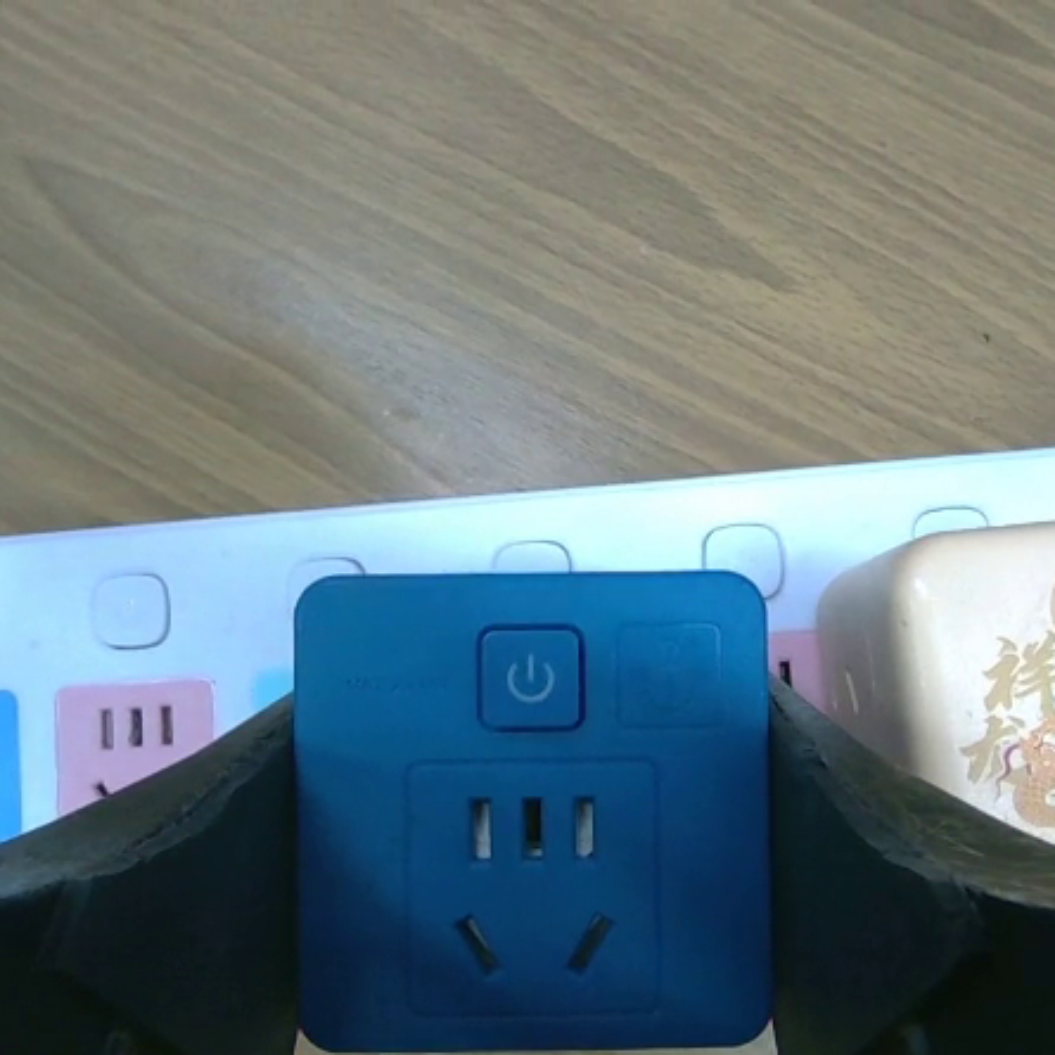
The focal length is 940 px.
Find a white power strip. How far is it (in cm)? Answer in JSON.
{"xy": [50, 617], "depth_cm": 18.3}
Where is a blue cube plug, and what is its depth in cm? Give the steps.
Location: (534, 752)
Edge pixels: (529, 577), (535, 1048)
Apparent span = √((535 - 529)² + (1048 - 577)²) = 471 px
True span ≈ 5.5 cm
Distance = focal length · true span / apparent span = 940 · 5.5 / 471 = 11.0 cm
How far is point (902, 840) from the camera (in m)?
0.08
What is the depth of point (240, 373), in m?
0.22
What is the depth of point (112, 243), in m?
0.22
